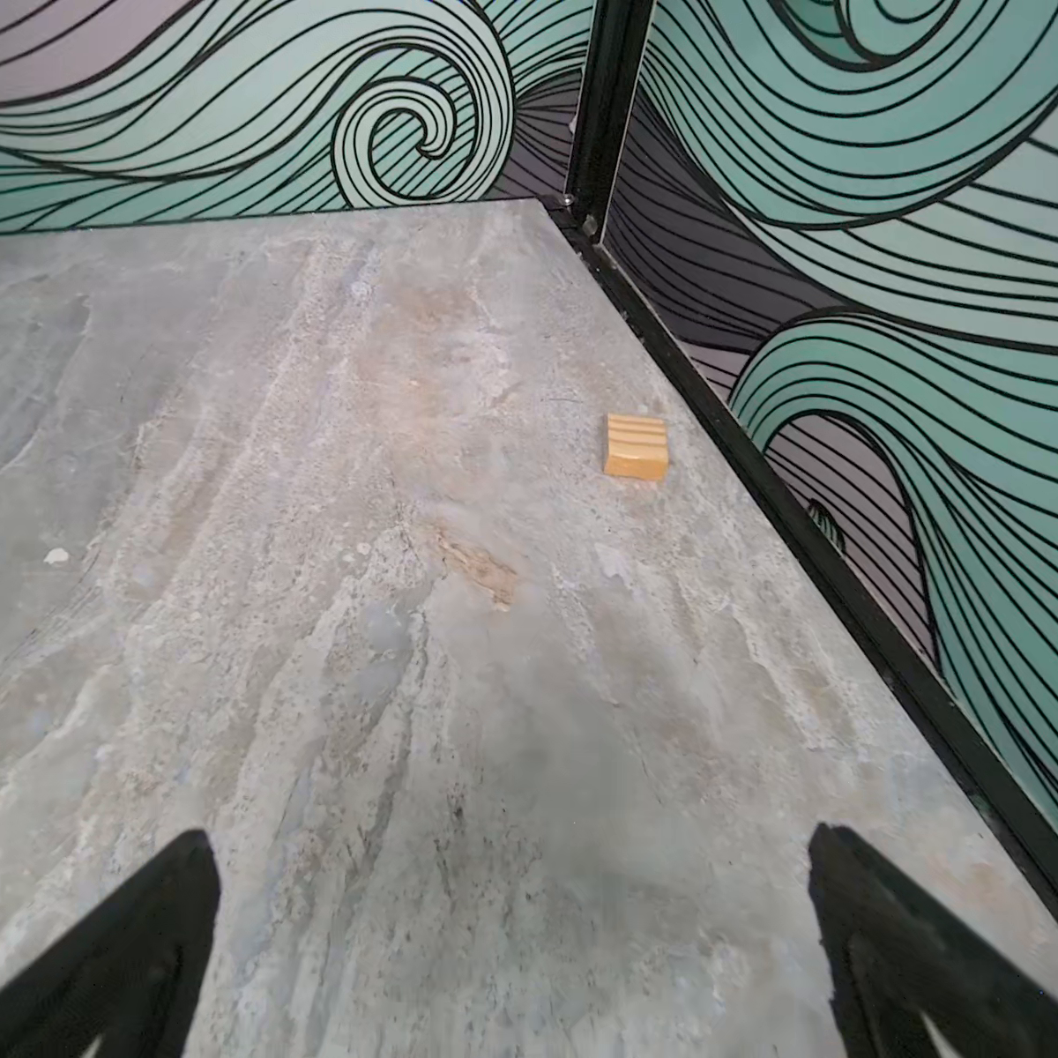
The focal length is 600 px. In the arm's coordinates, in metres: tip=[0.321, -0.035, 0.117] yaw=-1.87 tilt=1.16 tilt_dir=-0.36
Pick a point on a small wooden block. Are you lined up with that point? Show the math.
Small wooden block: at (636, 445)
Where the gripper would land if lowered vertically: (460, 947)
Gap right in the picture ≈ 0.079 m
Gap up in the picture ≈ 0.193 m
Picture right, in the arm's axes = (cos(yaw), sin(yaw)) = (cos(-1.87), sin(-1.87)) = (-0.295, -0.956)
Picture up, in the arm's axes = (-sin(yaw), cos(yaw)) = (0.956, -0.295)
Move = gap right × picture right + gap up × picture up = 0.079 × (-0.295, -0.956) + 0.193 × (0.956, -0.295) = (0.161, -0.132) m
New position = tip + move = (0.321, -0.035) + (0.161, -0.132) = (0.482, -0.167) m
Length of the move = √(0.161² + (-0.132)²) = 0.208 m
Lined up (within 0.02 m)? 0.208 ≥ 0.02, so no
